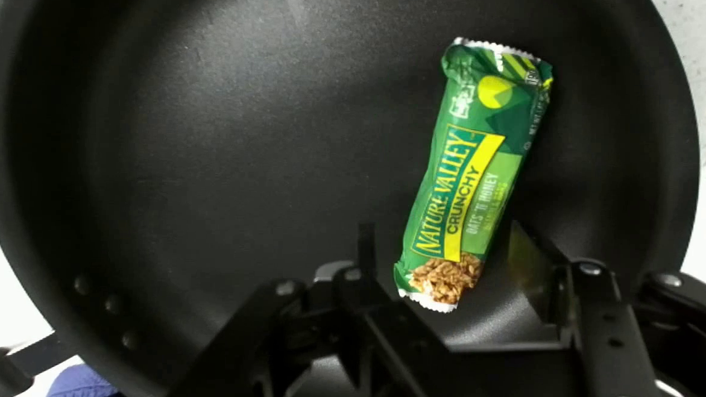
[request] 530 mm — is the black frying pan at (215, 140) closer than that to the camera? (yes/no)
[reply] yes
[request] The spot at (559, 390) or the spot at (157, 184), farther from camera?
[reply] the spot at (157, 184)
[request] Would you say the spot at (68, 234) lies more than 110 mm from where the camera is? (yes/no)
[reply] yes
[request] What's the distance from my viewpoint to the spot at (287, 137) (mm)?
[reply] around 217 mm
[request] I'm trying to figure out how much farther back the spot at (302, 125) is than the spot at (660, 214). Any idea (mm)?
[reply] around 50 mm
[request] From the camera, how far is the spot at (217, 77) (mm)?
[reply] around 207 mm
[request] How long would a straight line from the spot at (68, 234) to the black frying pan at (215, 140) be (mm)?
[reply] around 83 mm
